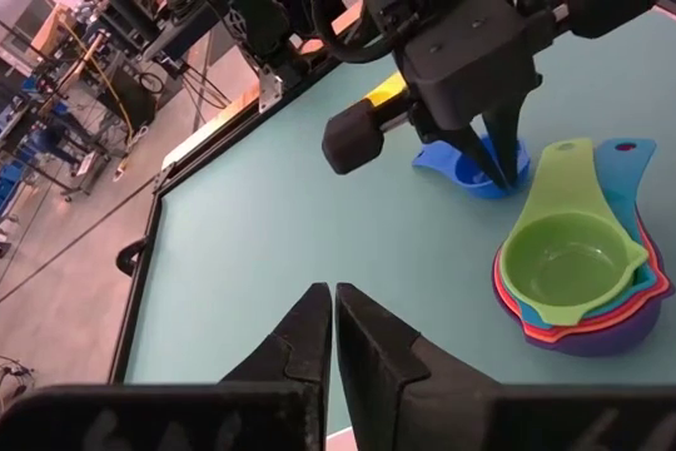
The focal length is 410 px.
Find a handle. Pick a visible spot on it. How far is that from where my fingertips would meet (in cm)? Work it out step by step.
Where the fingertips would meet: pixel (332, 300), depth ≈ 11.0 cm
Handle: pixel (129, 256), depth ≈ 74.3 cm
Ahead = object depth - fingertip depth = 74.3 - 11.0 = 63.3 cm
Right of the fingertips ≈ -31.4 cm
Down from the fingertips ≈ 3.0 cm
Distance = sqrt(ahead^2 + right^2 + down^2) = sqrt(63.3^2 + (-31.4)^2 + 3.0^2) = 70.7 cm
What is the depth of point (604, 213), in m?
0.230
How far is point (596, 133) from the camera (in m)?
0.325
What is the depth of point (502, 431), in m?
0.036
